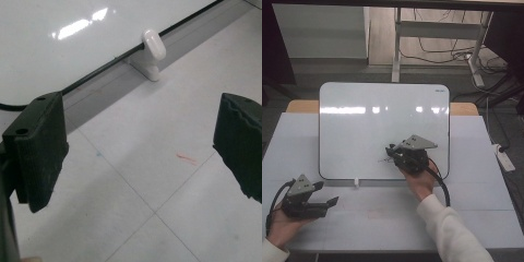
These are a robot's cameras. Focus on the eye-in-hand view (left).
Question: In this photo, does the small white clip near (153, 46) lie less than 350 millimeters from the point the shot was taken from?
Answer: Yes

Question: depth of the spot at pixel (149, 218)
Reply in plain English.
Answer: In this image, the depth of the spot at pixel (149, 218) is roughly 135 millimeters.

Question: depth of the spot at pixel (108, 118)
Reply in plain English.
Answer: Seen from the camera, the spot at pixel (108, 118) lies at a depth of 168 millimeters.

